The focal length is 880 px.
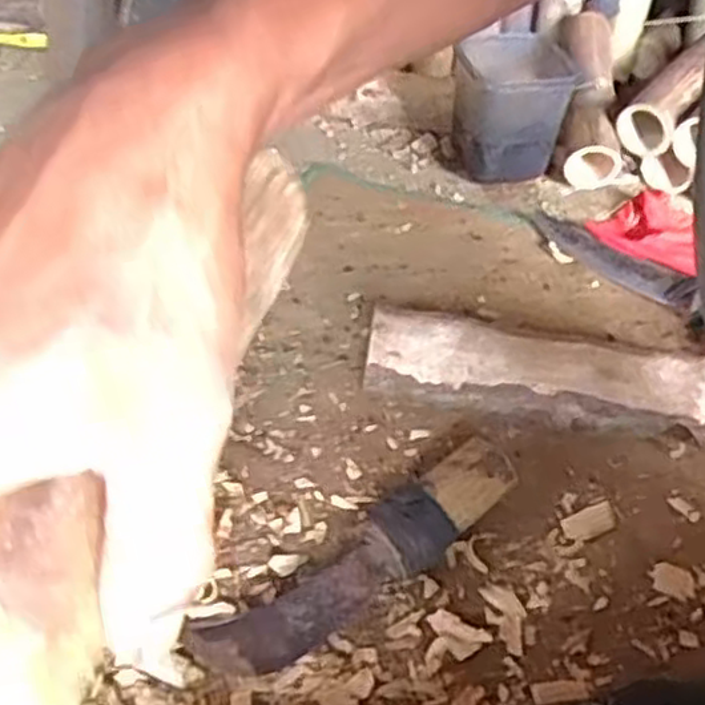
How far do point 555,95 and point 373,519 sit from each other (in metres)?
0.504

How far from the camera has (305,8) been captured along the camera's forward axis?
23.0 cm

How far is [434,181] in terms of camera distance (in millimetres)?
916

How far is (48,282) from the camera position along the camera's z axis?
0.187 meters

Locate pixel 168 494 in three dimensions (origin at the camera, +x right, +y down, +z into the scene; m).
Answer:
(-0.042, 0.032, 0.205)

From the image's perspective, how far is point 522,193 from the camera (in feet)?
2.996

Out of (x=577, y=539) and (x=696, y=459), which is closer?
(x=577, y=539)

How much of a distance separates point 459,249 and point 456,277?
0.041m

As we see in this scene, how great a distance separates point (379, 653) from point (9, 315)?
40.8 cm

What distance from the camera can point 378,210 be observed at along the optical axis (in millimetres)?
870

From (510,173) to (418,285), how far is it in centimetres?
21.0

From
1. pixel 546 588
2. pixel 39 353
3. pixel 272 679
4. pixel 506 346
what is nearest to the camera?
pixel 39 353

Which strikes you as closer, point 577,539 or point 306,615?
point 306,615

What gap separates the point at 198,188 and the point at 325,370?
0.508m

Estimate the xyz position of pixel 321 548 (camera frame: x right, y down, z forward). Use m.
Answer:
(-0.020, 0.129, 0.585)

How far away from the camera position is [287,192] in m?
0.277

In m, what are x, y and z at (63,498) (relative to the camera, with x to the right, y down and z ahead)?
(-0.066, 0.033, 0.204)

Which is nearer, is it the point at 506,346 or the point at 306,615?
the point at 306,615

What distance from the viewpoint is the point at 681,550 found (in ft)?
1.982

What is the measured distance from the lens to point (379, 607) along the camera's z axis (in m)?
0.558

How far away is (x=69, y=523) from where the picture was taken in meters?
0.203

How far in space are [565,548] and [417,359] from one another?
0.169 meters

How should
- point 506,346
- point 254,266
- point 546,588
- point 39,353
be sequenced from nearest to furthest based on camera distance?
point 39,353, point 254,266, point 546,588, point 506,346
